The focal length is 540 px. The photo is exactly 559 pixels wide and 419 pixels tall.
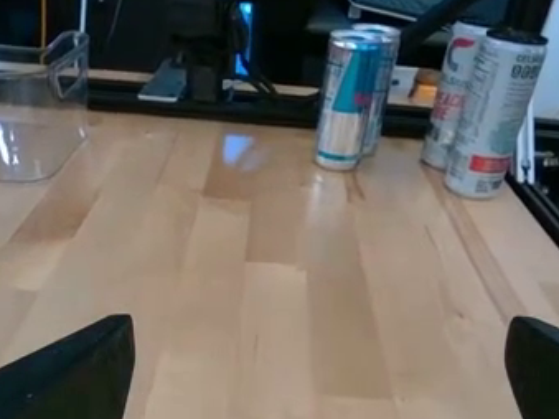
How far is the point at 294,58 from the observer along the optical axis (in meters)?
1.145

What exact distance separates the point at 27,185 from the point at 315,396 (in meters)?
0.346

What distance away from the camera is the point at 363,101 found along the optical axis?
1.869ft

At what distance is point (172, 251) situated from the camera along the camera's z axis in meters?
0.425

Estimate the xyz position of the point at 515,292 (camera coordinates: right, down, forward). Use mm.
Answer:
(187, 67, 429)

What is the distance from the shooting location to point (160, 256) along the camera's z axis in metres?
0.418

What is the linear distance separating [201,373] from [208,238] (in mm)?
152

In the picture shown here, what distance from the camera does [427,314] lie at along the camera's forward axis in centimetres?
39.1

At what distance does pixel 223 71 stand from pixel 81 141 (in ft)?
0.647

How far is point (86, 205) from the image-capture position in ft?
1.564

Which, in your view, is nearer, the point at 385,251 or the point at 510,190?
the point at 385,251

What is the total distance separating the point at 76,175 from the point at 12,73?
0.359ft

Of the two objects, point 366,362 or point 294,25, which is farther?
point 294,25

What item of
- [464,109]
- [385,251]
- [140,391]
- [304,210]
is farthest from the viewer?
[464,109]

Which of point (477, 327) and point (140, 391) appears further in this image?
point (477, 327)

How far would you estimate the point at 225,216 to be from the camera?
0.482m

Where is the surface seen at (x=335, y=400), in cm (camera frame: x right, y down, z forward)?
(3.3, 11.3, 31.0)

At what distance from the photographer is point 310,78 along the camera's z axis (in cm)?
116.7

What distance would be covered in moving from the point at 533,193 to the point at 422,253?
0.678 ft

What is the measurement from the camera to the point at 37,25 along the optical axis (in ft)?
8.626

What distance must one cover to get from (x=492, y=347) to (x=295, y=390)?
0.480ft

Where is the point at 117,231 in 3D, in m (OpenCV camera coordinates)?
(-0.136, 0.019, 0.444)

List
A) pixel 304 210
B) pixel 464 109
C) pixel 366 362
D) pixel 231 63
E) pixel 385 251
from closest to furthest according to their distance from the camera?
pixel 366 362
pixel 385 251
pixel 304 210
pixel 464 109
pixel 231 63
